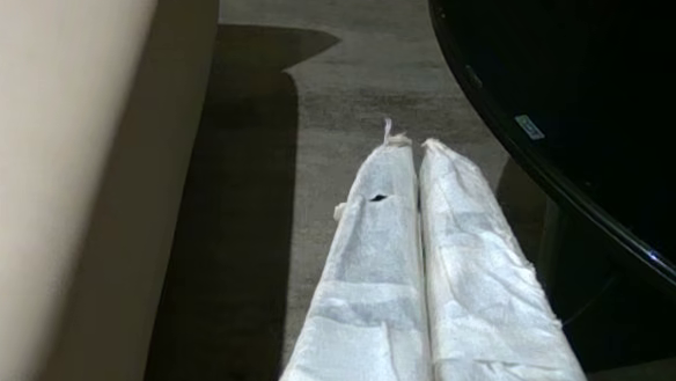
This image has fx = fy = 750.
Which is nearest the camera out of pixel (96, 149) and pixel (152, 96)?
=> pixel (96, 149)
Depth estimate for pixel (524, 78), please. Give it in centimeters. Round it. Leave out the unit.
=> 57
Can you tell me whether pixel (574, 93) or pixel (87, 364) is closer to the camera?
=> pixel (87, 364)
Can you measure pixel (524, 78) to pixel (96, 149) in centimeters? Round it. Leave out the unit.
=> 32
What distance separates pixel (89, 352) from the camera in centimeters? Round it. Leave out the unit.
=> 48
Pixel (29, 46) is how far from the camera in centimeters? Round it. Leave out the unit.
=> 56
